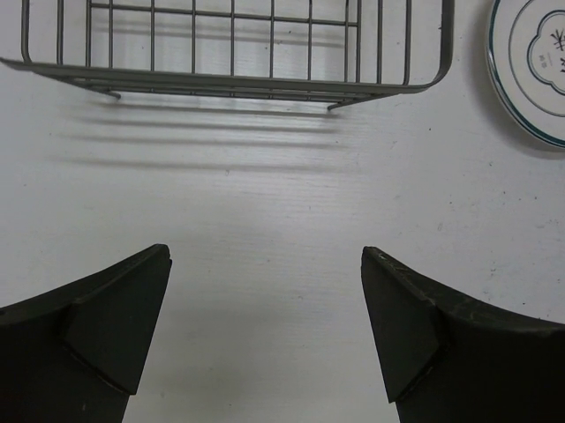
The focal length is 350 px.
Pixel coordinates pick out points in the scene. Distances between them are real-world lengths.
What's the spatial distance between point (15, 317) and point (519, 242)? 0.382 m.
Depth reading at point (541, 234)? 0.328 m.
What depth would a depth sensor at the camera report for point (60, 297)? 0.087 m.
Give me the direct distance from point (494, 109) to point (220, 15). 0.261 m.
Work out whether point (15, 317) or point (127, 28) is the more distant one. Point (127, 28).
Distance between point (60, 297) and point (541, 234) please 0.392 m.
Point (220, 15) — depth? 0.284 m.
What's the camera's distance to point (519, 242)? 0.325 m.
